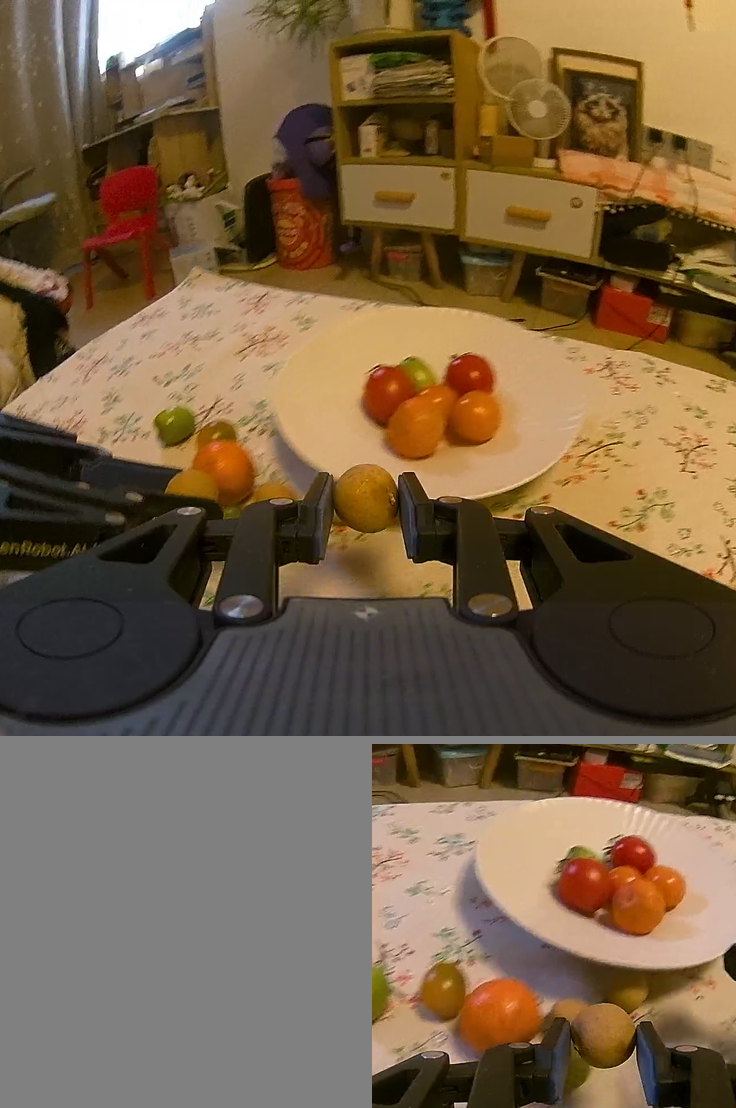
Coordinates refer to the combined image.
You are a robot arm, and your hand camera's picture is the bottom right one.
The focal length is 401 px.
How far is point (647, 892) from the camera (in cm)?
26.7
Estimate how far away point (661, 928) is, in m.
0.291
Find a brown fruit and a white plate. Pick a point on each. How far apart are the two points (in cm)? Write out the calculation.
Brown fruit: pixel (604, 1035), depth ≈ 14.4 cm
White plate: pixel (518, 915), depth ≈ 23.5 cm
Difference in the image plane ≈ 7.1 cm
Depth difference = 23.5 - 14.4 = 9.1 cm
Total distance = √(difference in the image plane² + depth difference²) = √(7.1² + 9.1²) = 11.5 cm
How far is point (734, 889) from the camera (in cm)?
30.9
